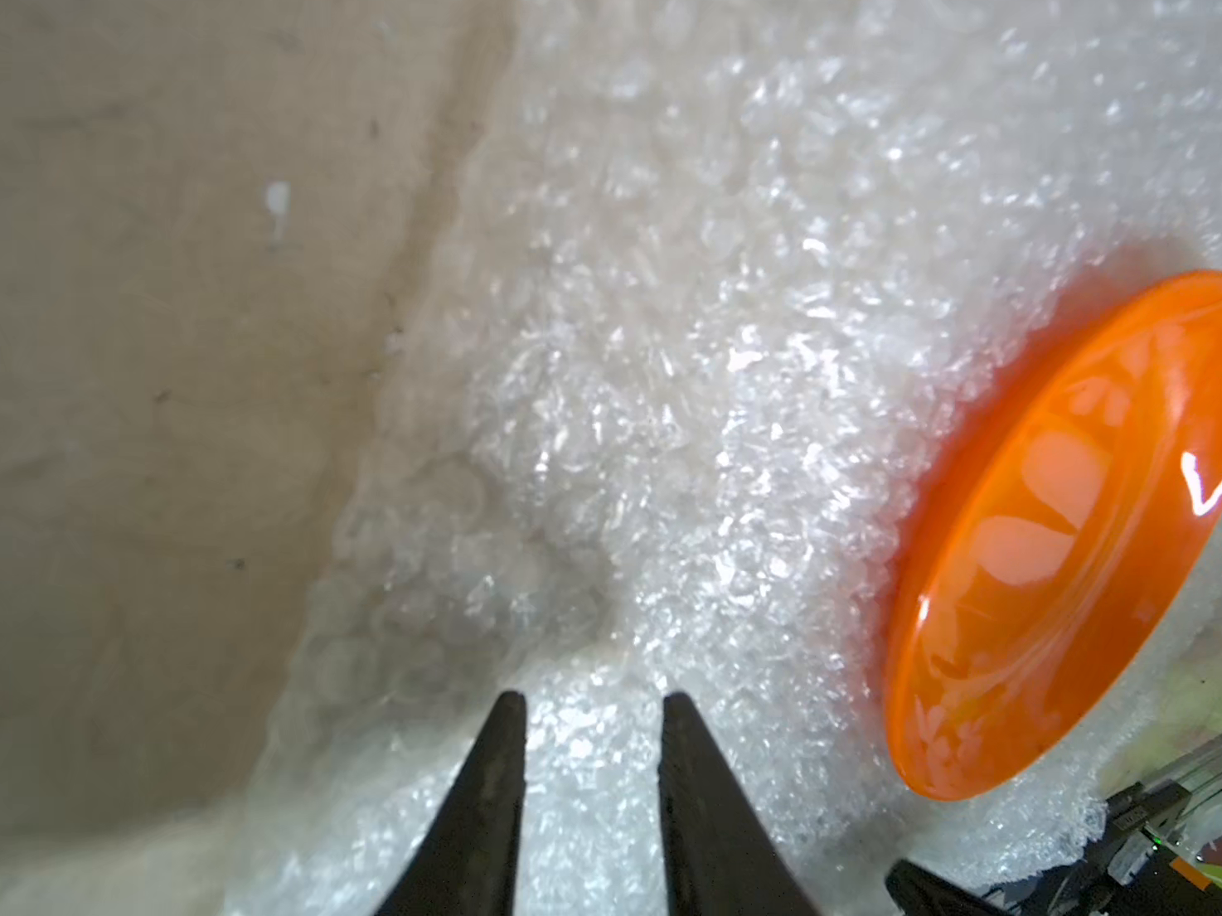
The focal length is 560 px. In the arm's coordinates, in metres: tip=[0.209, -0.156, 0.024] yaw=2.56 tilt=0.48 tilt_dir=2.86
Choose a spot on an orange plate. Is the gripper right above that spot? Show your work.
Orange plate: at (1074, 506)
Going straight down, the gripper lands at: (561, 669)
Offset right in the picture: about 0.169 m
Offset up in the picture: about -0.004 m
Picture right, in the arm's axes = (cos(yaw), sin(yaw)) = (cos(2.56), sin(2.56)) = (-0.836, 0.549)
Picture up, in the arm's axes = (-sin(yaw), cos(yaw)) = (-0.549, -0.836)
Move = offset right * picture right + offset up * picture up = 0.169 * (-0.836, 0.549) + (-0.004) * (-0.549, -0.836) = (-0.139, 0.096) m
Target = tip + move = (0.209, -0.156) + (-0.139, 0.096) = (0.070, -0.060) m
Distance to move = sqrt((-0.139)^2 + 0.096^2) = 0.169 m
Lined up (within 0.02 m)? 0.169 >= 0.02, so no
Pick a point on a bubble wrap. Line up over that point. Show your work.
Bubble wrap: at (825, 137)
Going straight down, the gripper lands at: (561, 669)
Offset right in the picture: about 0.046 m
Offset up in the picture: about 0.089 m
Picture right, in the arm's axes = (cos(yaw), sin(yaw)) = (cos(2.56), sin(2.56)) = (-0.836, 0.549)
Picture up, in the arm's axes = (-sin(yaw), cos(yaw)) = (-0.549, -0.836)
Move = offset right * picture right + offset up * picture up = 0.046 * (-0.836, 0.549) + 0.089 * (-0.549, -0.836) = (-0.087, -0.049) m
Target = tip + move = (0.209, -0.156) + (-0.087, -0.049) = (0.122, -0.205) m
Distance to move = sqrt((-0.087)^2 + (-0.049)^2) = 0.100 m
Lined up before moving (within 0.02 m)? 0.100 >= 0.02, so no
